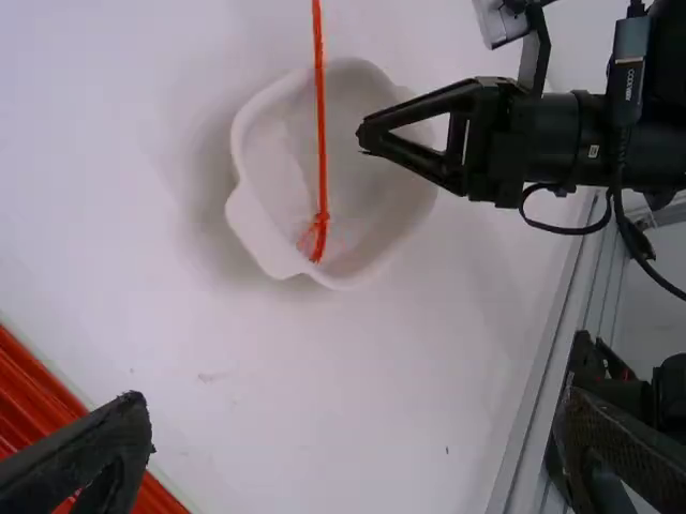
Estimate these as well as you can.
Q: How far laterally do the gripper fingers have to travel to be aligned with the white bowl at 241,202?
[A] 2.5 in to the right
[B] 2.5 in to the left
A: B
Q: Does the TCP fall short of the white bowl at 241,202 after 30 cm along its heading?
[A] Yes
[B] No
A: B
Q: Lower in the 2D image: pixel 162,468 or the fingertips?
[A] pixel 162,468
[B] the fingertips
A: A
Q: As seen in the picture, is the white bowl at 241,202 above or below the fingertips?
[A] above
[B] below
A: A
